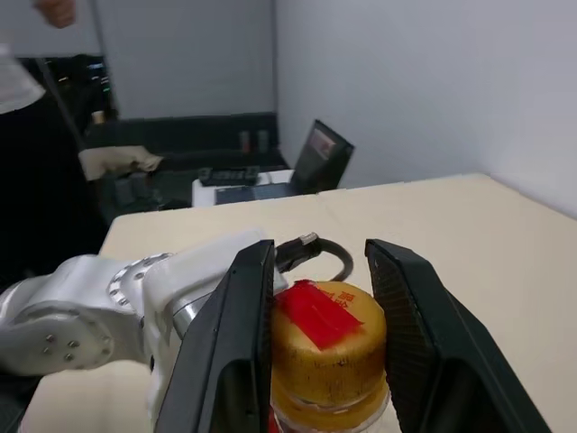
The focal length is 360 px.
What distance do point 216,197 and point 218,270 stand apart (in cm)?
87.3

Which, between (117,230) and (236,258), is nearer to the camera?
(236,258)

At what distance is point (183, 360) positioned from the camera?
0.06m

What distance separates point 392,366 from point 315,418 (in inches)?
0.81

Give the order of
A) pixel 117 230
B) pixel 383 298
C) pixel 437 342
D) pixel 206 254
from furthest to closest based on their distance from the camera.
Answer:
pixel 117 230 → pixel 206 254 → pixel 383 298 → pixel 437 342

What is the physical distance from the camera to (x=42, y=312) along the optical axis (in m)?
0.20

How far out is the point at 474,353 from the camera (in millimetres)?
62

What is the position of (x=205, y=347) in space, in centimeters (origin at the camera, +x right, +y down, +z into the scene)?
(-1.4, 2.3, 6.3)

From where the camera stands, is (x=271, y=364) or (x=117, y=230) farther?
(x=117, y=230)

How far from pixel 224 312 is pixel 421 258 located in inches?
1.88

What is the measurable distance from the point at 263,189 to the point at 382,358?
955mm

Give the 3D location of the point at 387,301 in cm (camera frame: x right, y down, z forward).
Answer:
(2.4, 2.0, 8.4)

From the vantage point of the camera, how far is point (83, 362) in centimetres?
20.6

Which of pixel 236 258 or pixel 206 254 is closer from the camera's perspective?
pixel 236 258

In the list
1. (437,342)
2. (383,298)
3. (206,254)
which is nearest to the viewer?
(437,342)

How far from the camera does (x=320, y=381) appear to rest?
7.4 centimetres

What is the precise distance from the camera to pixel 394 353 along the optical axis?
78 millimetres

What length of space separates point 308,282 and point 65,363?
190 mm

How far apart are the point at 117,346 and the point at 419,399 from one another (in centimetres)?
18.8

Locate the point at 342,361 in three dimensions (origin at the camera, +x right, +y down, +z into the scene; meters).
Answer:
(0.012, 0.029, 0.073)

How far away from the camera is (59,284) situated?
21.0 cm

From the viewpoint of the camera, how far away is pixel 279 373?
7.9 centimetres

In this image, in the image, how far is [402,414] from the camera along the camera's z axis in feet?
0.25
